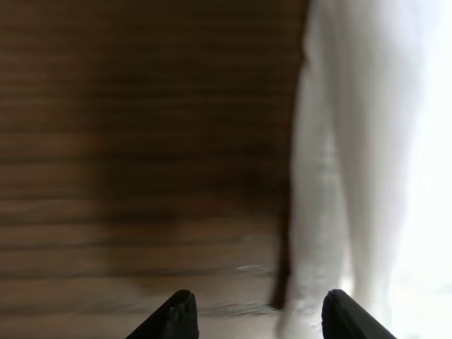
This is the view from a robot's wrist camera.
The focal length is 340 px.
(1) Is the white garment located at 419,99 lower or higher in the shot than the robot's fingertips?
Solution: higher
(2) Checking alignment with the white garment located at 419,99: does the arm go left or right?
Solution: right
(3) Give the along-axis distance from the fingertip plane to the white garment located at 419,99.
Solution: 6.0 centimetres
